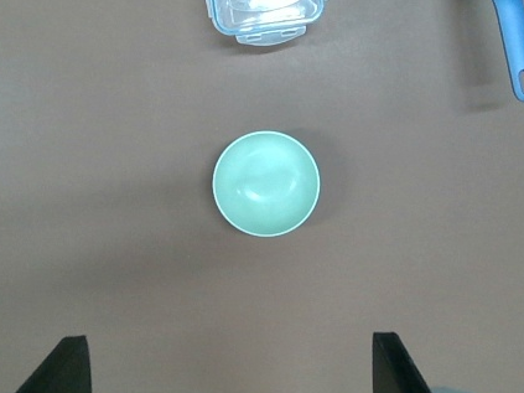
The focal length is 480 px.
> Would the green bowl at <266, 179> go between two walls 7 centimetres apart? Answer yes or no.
no
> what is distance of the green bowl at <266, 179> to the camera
About 25.6 inches.
